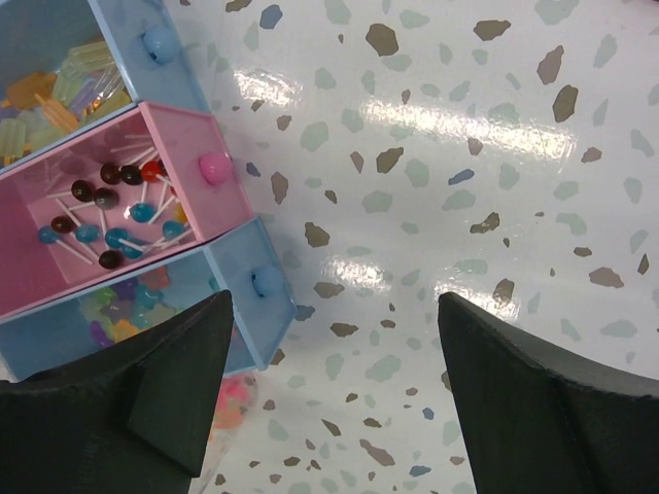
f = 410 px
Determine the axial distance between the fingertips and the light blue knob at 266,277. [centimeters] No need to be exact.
6 centimeters.
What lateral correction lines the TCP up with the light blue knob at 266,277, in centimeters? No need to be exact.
4 centimeters to the left.
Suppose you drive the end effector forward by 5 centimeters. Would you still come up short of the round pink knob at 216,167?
Yes.
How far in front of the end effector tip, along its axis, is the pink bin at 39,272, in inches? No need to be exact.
4 inches.
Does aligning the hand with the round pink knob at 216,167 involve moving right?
No.
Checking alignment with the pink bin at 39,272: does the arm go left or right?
Left.
